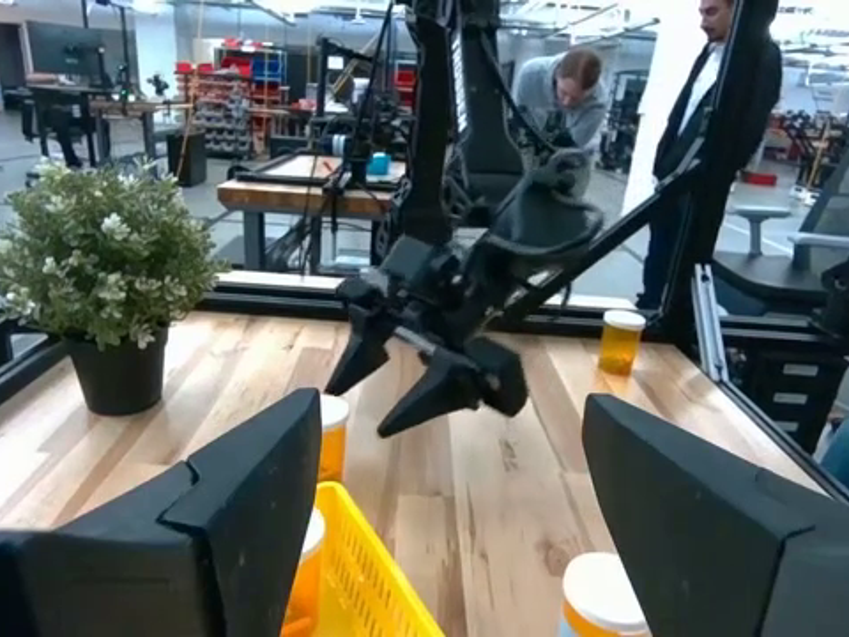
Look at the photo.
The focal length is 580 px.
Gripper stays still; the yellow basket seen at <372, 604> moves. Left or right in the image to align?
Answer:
right
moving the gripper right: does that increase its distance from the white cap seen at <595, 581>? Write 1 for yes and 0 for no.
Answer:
0
